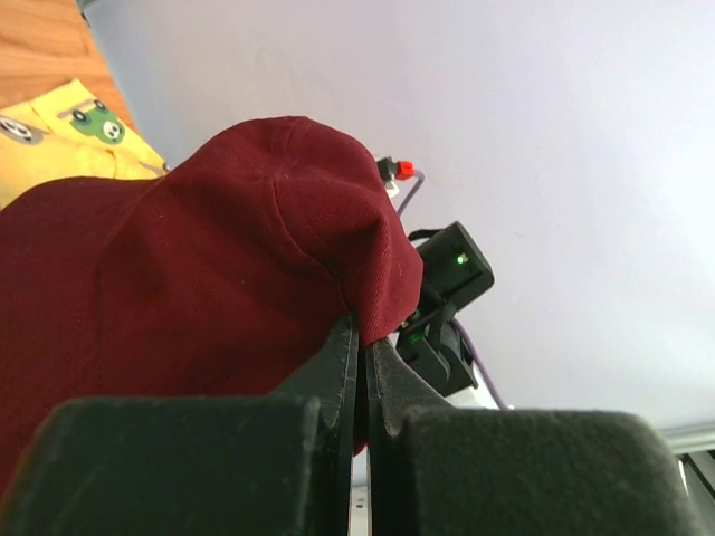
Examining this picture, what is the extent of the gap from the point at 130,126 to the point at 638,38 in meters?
0.742

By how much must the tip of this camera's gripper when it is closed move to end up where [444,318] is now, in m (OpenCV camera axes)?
(0.078, 0.027, 0.272)

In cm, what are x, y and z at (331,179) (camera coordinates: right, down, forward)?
(-1.1, -3.0, 14.0)

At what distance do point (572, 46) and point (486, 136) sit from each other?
16.3 centimetres

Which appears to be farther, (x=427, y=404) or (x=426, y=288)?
(x=426, y=288)

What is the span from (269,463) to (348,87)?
2.292ft

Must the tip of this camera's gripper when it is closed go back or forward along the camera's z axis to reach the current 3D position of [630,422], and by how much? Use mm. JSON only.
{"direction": "back", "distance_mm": 116}

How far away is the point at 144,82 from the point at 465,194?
553mm

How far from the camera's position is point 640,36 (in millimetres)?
586

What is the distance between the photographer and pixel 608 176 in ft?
2.143

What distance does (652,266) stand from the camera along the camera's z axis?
69.0 cm

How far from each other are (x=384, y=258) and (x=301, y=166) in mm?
47

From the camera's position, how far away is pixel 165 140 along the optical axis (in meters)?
0.734

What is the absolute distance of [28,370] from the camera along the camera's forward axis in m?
0.137

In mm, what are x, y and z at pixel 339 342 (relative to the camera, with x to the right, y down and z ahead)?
(-7, 19, 115)

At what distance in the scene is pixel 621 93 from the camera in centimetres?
61.2

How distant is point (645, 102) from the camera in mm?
612

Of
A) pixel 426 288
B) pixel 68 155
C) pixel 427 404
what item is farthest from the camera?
pixel 68 155

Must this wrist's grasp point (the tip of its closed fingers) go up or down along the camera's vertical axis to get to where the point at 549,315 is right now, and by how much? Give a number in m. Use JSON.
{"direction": "down", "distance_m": 0.056}

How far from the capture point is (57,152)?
49.6 cm

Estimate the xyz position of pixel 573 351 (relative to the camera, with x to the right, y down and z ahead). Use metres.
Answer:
(0.367, 0.139, 0.760)

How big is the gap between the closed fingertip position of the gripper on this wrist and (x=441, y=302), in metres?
0.283

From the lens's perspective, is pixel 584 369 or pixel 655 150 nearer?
pixel 655 150

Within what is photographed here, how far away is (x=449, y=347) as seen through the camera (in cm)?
42.2

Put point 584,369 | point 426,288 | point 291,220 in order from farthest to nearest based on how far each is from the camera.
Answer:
point 584,369 > point 426,288 > point 291,220

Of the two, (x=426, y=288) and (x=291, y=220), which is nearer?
(x=291, y=220)

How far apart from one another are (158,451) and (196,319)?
11.3cm
